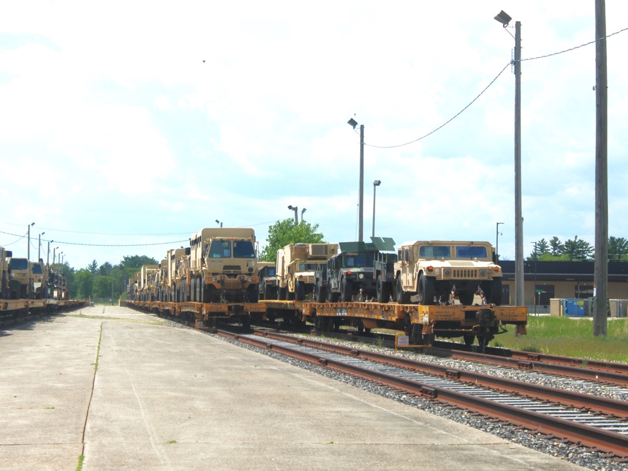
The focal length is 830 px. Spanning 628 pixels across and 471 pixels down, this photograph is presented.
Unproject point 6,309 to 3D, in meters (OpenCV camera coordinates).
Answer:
(-12.40, 2.99, 33.45)

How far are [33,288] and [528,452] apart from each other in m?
44.0

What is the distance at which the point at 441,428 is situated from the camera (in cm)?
899

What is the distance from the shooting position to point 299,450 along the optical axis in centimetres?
763

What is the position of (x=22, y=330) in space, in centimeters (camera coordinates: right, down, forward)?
(-1033, 335, 2934)

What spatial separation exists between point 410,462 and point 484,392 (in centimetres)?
487

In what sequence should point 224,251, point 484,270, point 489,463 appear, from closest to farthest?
point 489,463
point 484,270
point 224,251

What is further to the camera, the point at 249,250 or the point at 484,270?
the point at 249,250

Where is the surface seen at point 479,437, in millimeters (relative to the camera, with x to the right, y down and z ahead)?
(1688, 2064, 8447)

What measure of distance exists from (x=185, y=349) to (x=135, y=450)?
12.5m

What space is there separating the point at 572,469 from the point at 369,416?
3.01 meters

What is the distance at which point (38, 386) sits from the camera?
11859 millimetres

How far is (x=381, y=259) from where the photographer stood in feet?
76.5

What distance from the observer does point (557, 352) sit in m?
19.3

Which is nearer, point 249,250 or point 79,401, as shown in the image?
point 79,401

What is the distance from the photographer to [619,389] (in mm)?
12264

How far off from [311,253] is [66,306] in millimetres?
48969

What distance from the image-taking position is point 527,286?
76987 millimetres

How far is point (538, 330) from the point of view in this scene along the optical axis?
1061 inches

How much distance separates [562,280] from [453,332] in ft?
201

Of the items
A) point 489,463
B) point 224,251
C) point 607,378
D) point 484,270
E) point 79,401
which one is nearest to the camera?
point 489,463

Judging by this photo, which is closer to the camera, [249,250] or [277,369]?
[277,369]

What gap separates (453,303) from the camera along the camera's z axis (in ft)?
64.7
